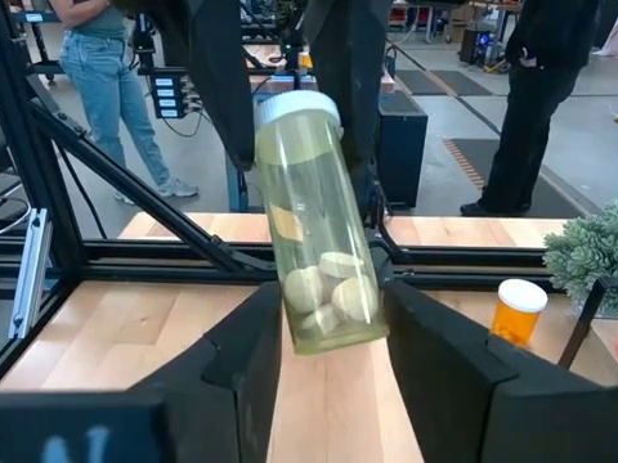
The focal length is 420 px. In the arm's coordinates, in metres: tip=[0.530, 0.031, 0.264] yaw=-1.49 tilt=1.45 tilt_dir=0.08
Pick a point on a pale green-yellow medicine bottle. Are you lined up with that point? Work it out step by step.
Pale green-yellow medicine bottle: at (316, 245)
Going straight down, the gripper lands at: (342, 298)
Gap right in the image ≈ -0.007 m
Gap up in the image ≈ -0.002 m
Image right, in the arm's axes = (cos(yaw), sin(yaw)) = (cos(-1.49), sin(-1.49)) = (0.081, -0.997)
Image up, in the arm's axes = (-sin(yaw), cos(yaw)) = (0.997, 0.081)
Move = gap right * image right + gap up * image up = -0.007 * (0.081, -0.997) + (-0.002) * (0.997, 0.081) = (-0.003, 0.007) m
Goal = tip + move = (0.530, 0.031) + (-0.003, 0.007) = (0.527, 0.038) m
Distance to move = sqrt((-0.003)^2 + 0.007^2) = 0.008 m
Lined up (within 0.02 m)? 0.008 < 0.02, so yes
